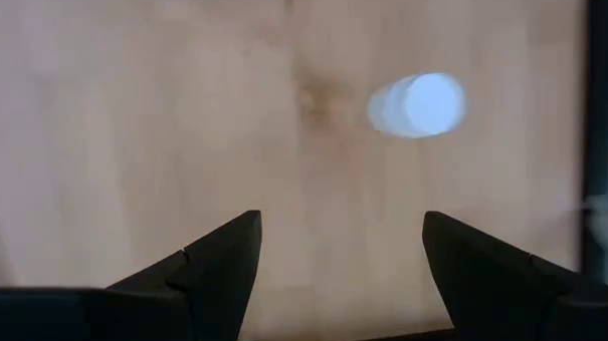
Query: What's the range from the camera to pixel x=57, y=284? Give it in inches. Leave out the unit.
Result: 10.2
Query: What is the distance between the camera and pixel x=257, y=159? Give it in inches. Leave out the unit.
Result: 10.4
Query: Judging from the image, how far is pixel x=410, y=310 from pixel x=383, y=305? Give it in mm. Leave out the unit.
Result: 26
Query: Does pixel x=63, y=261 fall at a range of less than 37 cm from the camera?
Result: yes
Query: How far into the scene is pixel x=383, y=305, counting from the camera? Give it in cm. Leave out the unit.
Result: 28.8
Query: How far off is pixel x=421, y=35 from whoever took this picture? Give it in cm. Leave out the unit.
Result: 26.2
